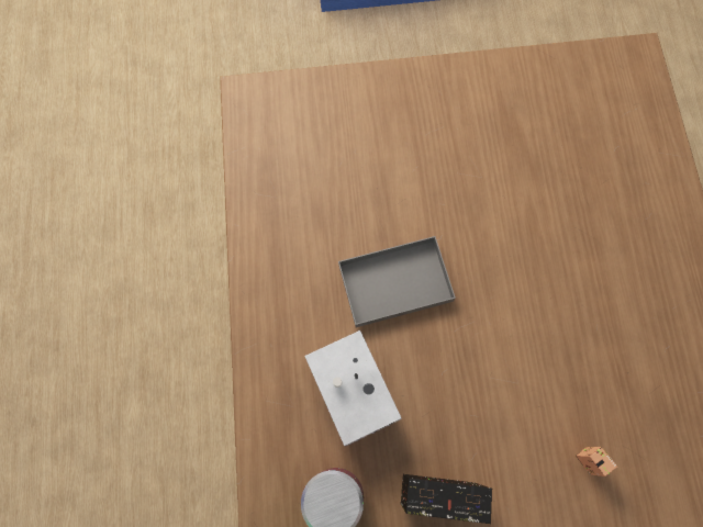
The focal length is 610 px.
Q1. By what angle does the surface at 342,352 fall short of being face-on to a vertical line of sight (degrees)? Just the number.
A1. 0

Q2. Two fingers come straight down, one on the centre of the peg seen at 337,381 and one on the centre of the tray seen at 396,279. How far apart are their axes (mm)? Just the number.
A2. 173

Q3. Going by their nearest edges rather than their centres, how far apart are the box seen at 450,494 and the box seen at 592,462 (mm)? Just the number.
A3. 143

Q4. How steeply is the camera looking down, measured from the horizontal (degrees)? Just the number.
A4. 73

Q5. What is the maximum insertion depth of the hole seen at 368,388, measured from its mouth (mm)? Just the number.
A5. 18

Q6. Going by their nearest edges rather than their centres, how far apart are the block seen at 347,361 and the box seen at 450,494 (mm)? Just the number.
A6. 65

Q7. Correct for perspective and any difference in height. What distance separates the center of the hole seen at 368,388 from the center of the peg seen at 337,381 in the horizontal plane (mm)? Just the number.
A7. 41

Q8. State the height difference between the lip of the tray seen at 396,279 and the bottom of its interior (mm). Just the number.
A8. 20

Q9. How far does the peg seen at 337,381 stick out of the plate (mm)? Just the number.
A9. 23

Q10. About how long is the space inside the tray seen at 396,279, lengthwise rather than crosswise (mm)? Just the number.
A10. 145

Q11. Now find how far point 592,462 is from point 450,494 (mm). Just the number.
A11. 209

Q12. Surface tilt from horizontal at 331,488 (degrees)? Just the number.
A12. 0

